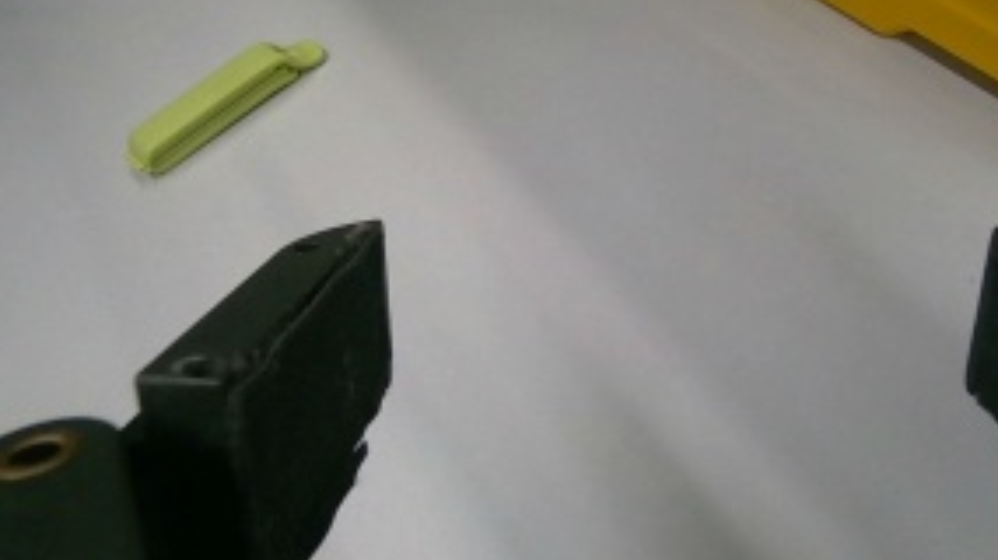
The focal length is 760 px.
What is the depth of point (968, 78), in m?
0.222
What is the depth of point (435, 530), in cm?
16.1
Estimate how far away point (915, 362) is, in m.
0.172
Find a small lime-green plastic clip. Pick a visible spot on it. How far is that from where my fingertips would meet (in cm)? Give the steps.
Where the fingertips would meet: at (664, 265), depth ≈ 11.2 cm
Small lime-green plastic clip: at (176, 131), depth ≈ 22.7 cm
Ahead = object depth - fingertip depth = 22.7 - 11.2 = 11.5 cm
Right of the fingertips ≈ -13.7 cm
Down from the fingertips ≈ -3.2 cm
Straight-line distance = sqrt(ahead^2 + right^2 + down^2) = sqrt(11.5^2 + (-13.7)^2 + (-3.2)^2) = 18.2 cm
